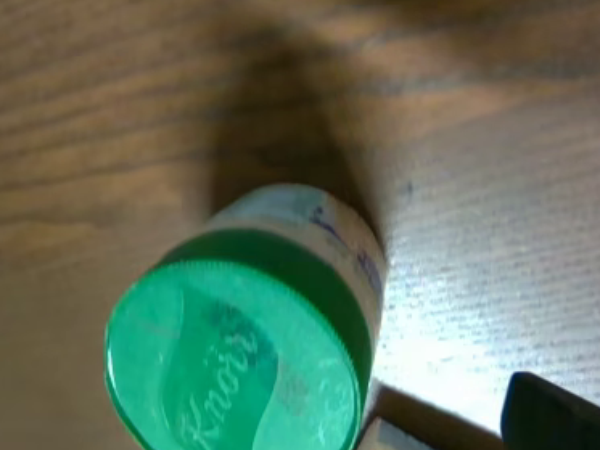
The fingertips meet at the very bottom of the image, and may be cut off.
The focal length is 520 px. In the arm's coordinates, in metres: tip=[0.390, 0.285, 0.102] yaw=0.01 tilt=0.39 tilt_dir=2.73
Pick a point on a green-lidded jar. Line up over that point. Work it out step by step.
Green-lidded jar: pixel (243, 323)
Going straight down, the gripper lands at: (266, 365)
Error right in the image: about -0.006 m
Error up in the image: about 0.010 m
Image right, in the arm's axes = (cos(yaw), sin(yaw)) = (cos(0.01), sin(0.01)) = (1.000, 0.010)
Image up, in the arm's axes = (-sin(yaw), cos(yaw)) = (-0.010, 1.000)
Move = error right * image right + error up * image up = -0.006 * (1.000, 0.010) + 0.010 * (-0.010, 1.000) = (-0.006, 0.010) m
Target = tip + move = (0.390, 0.285) + (-0.006, 0.010) = (0.384, 0.295) m
Length of the move = sqrt((-0.006)^2 + 0.010^2) = 0.012 m
Lined up before the move (within 0.02 m)? 0.012 < 0.02, so yes
